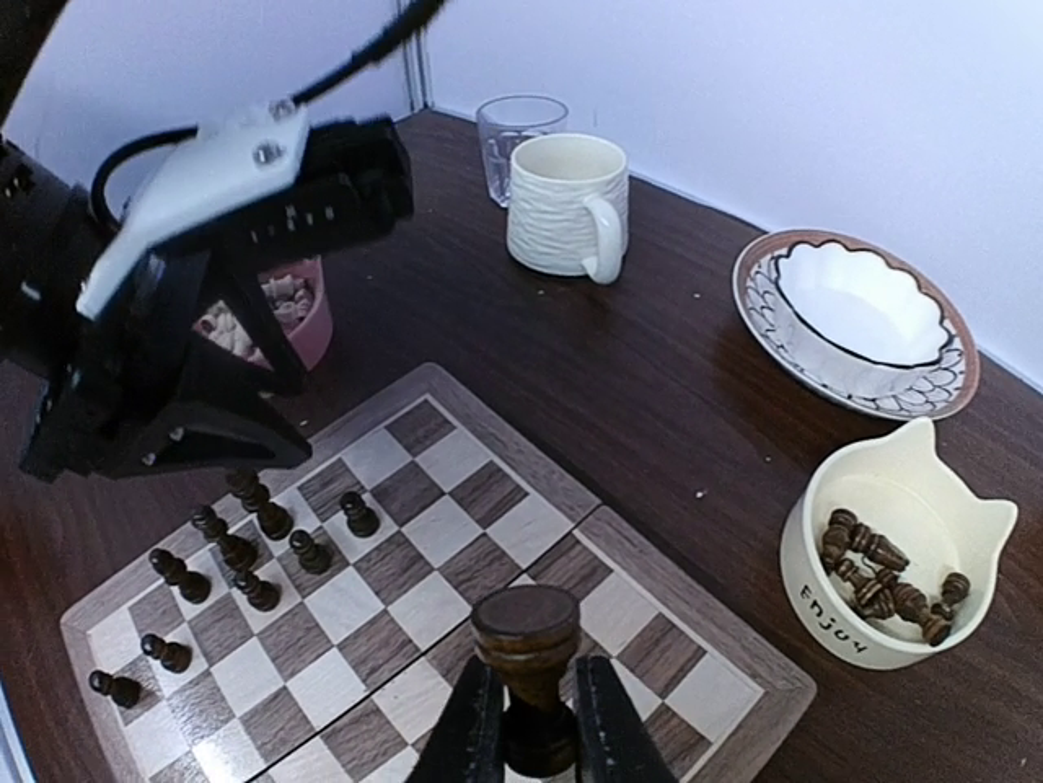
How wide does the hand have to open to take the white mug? 3.5 in
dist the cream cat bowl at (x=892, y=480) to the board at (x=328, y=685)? 12.8 in
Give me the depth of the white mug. 16.2 in
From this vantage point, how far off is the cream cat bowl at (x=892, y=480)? 11.1 in
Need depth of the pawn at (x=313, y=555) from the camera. 9.5 in
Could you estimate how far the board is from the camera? 8.3 in
